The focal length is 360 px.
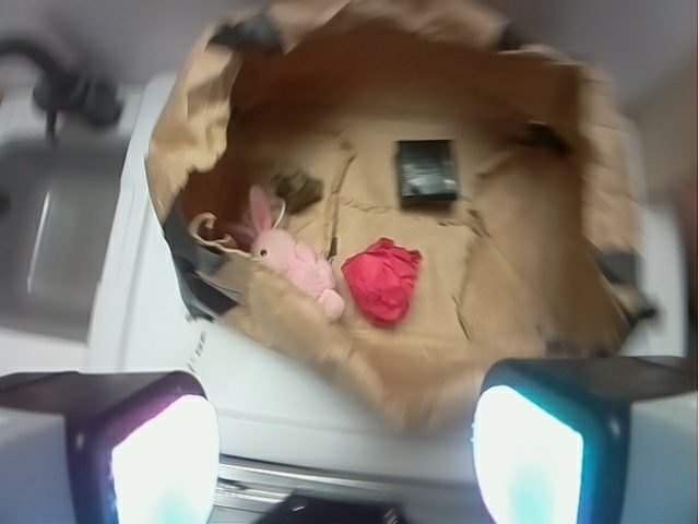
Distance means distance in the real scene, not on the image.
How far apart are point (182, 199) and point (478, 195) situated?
21.2 cm

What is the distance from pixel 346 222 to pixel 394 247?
0.140 feet

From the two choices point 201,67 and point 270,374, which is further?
point 270,374

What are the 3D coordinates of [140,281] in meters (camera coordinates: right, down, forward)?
(-0.146, 0.010, 0.269)

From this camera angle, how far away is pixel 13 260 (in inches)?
11.41

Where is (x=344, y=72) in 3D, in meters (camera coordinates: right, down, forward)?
(0.009, -0.139, 0.252)

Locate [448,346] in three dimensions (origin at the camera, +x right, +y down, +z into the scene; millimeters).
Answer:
(81, 55, 250)

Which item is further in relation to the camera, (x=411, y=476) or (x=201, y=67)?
(x=411, y=476)

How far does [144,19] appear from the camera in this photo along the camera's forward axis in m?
0.255

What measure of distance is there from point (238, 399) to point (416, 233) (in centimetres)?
17.5

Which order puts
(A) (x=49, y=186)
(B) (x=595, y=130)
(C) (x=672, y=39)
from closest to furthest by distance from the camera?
1. (B) (x=595, y=130)
2. (C) (x=672, y=39)
3. (A) (x=49, y=186)

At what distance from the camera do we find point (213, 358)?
0.842 feet

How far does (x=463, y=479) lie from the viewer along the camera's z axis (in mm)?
234

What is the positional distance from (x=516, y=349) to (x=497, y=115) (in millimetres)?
172

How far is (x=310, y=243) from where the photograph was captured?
0.265 metres

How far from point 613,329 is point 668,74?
216mm

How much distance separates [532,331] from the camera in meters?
0.248

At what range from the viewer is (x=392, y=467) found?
9.36 inches

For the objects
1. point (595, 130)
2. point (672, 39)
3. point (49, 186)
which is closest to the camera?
point (595, 130)

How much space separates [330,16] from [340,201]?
120 millimetres

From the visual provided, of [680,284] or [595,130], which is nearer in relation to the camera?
[595,130]

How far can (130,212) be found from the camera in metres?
0.279

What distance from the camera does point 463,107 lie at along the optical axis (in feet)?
0.882
